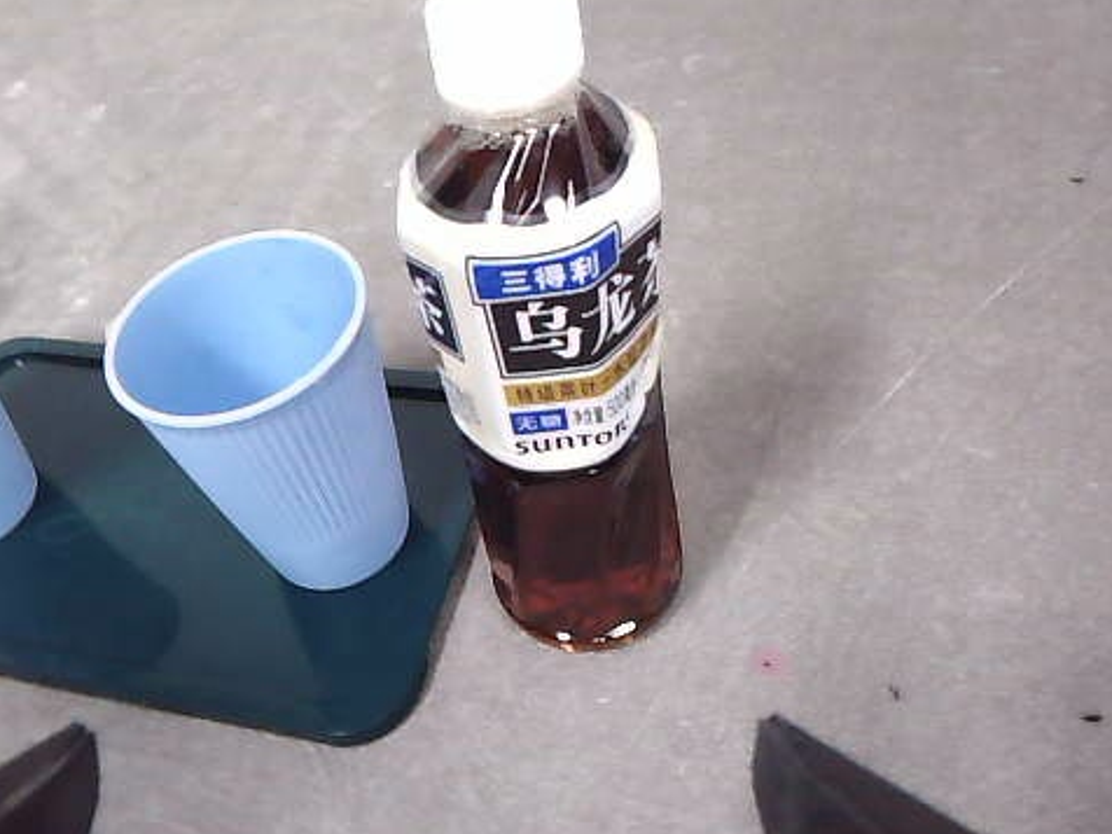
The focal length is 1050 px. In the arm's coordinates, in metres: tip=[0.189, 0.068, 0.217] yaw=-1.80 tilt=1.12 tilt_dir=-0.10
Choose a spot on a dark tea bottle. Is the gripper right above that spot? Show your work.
Dark tea bottle: at (545, 321)
Spot straight below the gripper: below the picture
Error right in the picture ≈ 0.016 m
Error up in the picture ≈ 0.126 m
Picture right, in the arm's axes = (cos(yaw), sin(yaw)) = (cos(-1.80), sin(-1.80)) = (-0.227, -0.974)
Picture up, in the arm's axes = (-sin(yaw), cos(yaw)) = (0.974, -0.227)
Move = error right × picture right + error up × picture up = 0.016 × (-0.227, -0.974) + 0.126 × (0.974, -0.227) = (0.119, -0.044) m
Goal = tip + move = (0.189, 0.068) + (0.119, -0.044) = (0.308, 0.024) m
Distance to move = √(0.119² + (-0.044)²) = 0.127 m
Lined up (within 0.02 m)? 0.127 ≥ 0.02, so no
